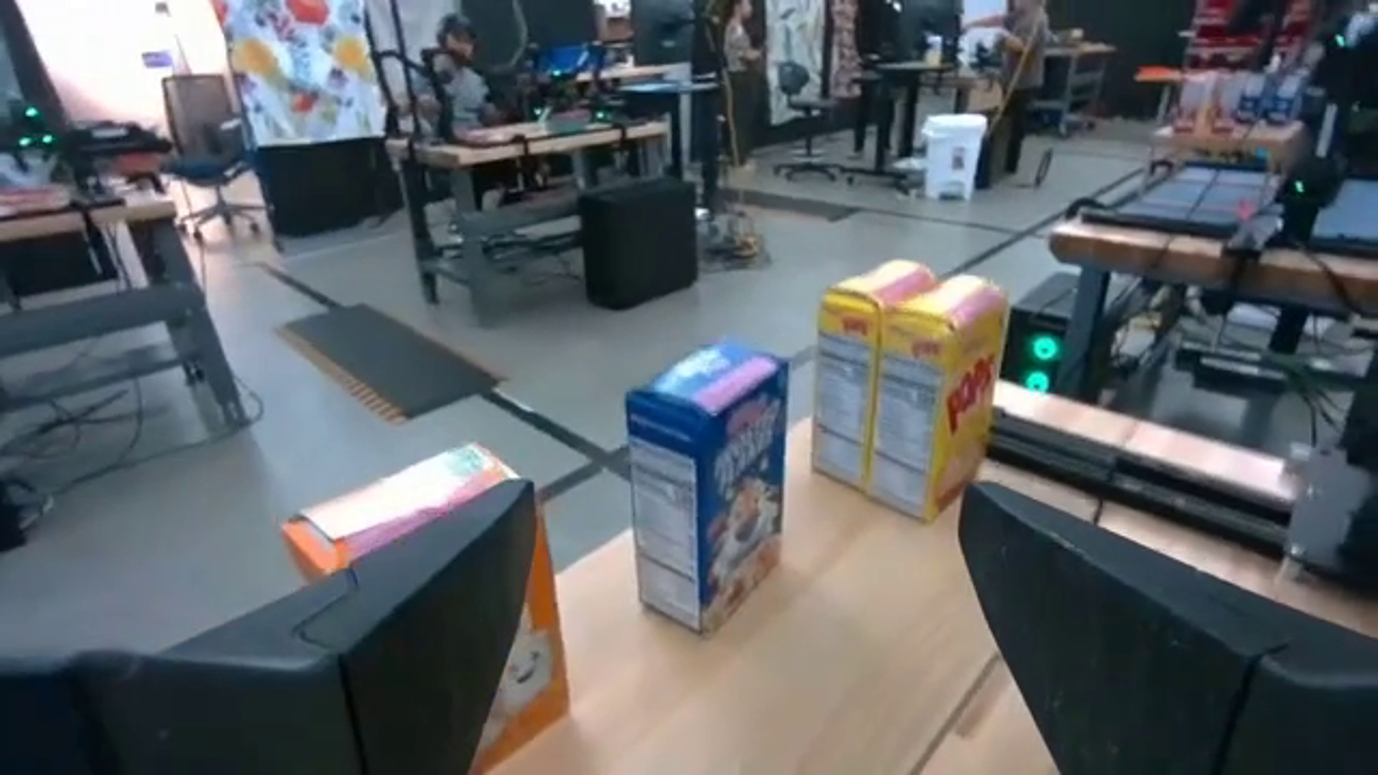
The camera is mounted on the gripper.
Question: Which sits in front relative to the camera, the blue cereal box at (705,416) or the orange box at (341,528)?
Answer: The orange box

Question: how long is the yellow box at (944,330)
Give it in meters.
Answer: 0.139 meters

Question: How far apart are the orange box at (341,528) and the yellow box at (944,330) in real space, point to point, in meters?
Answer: 0.286 meters

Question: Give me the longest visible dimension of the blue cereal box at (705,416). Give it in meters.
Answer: 0.133 meters

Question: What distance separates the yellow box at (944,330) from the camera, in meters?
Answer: 0.356 meters

